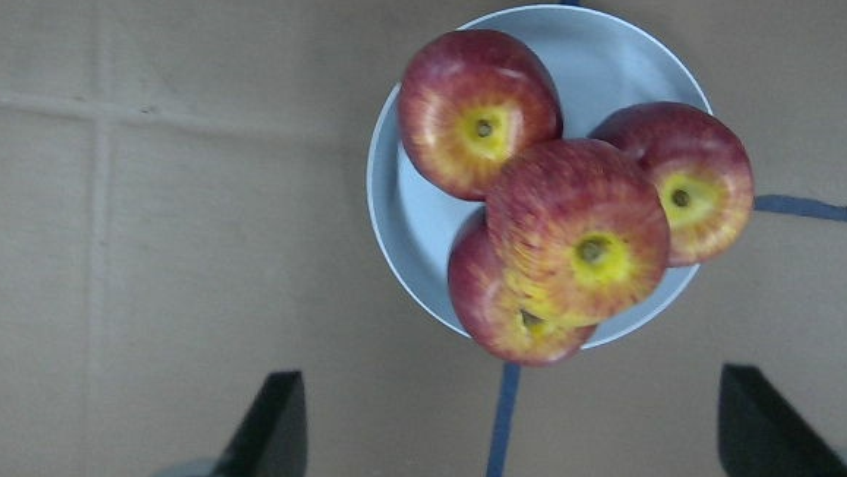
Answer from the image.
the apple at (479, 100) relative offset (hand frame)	4 millimetres to the left, 61 millimetres up, 129 millimetres forward
